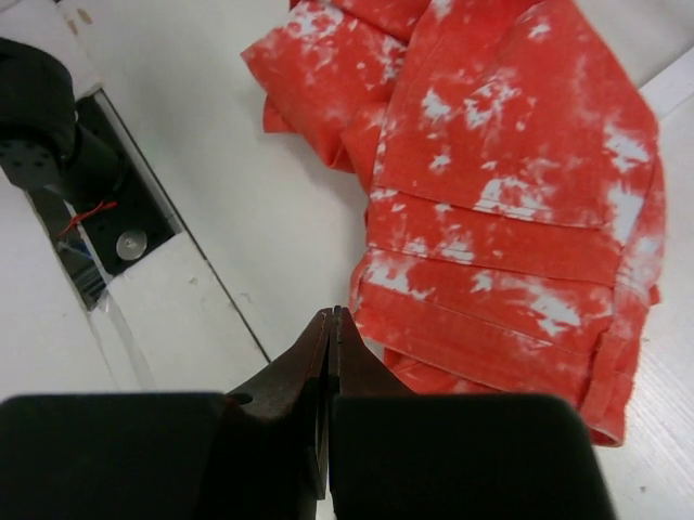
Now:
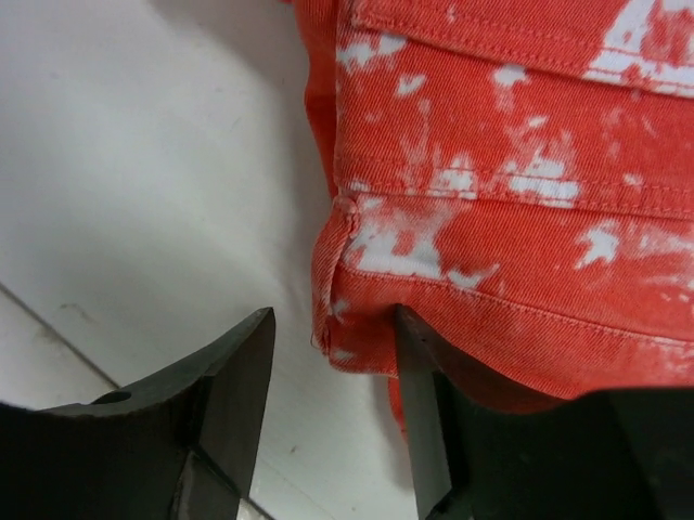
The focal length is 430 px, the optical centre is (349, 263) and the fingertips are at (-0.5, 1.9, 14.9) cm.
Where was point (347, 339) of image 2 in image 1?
[362, 317]
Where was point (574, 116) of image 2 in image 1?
[473, 225]
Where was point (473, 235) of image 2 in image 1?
[424, 273]
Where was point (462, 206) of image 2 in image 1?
[419, 260]
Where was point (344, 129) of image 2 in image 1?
[369, 222]
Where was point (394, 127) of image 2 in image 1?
[389, 223]
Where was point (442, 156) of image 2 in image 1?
[411, 237]
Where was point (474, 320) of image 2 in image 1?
[422, 314]
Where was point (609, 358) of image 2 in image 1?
[489, 338]
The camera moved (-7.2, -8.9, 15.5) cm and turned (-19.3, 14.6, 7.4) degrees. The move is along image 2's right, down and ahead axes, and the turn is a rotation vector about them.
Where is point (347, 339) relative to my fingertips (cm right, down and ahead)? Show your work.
In image 1: (362, 317)
Lens distortion: small
Without the rotation = (362, 317) rotated by (19.3, -14.6, -7.4) degrees = (247, 175)
Disparity in y = 175 - 339 = -164 px
Pixels from centre = 175 - 263 = -88 px
Depth = (focal length * move down - pixels from centre * move ahead) / disparity = (430 * (-8.9) - (-88) * 15.5) / (-164) = (-3827 - (-1364)) / (-164) = -2463 / (-164) = 15.0 cm
Right of the camera = (x - centre x) * depth / focal length = (347 - 349) * 15.0 / 430 = -0.1 cm
Down from the camera = (y - centre y) * depth / focal length = (339 - 263) * 15.0 / 430 = 2.7 cm
Offset = (right, down, depth) - fingertips = (-0.1, 2.7, 15.0) - (-0.5, 1.9, 14.9) = (0.4, 0.8, 0.1) cm
Between the fingers? yes
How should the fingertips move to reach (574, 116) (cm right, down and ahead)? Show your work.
In image 1: (473, 225)
Lens distortion: small
Without the rotation = (473, 225) rotated by (19.3, -14.6, -7.4) degrees = (350, 63)
Disparity in x = 350 - 574 = -224 px
Pixels from centre = 350 - 349 = 1 px
Depth = (focal length * move right - pixels from centre * move ahead) / disparity = (430 * (-7.2) - 1 * 15.5) / (-224) = (-3096 - 15.5) / (-224) = -3111.5 / (-224) = 13.9 cm
Right of the camera = (x - centre x) * depth / focal length = (574 - 349) * 13.9 / 430 = 7.3 cm
Down from the camera = (y - centre y) * depth / focal length = (116 - 263) * 13.9 / 430 = -4.8 cm
Offset = (right, down, depth) - fingertips = (7.3, -4.8, 13.9) - (-0.5, 1.9, 14.9) = (7.8, -6.7, -1.0) cm
Between the fingers? no
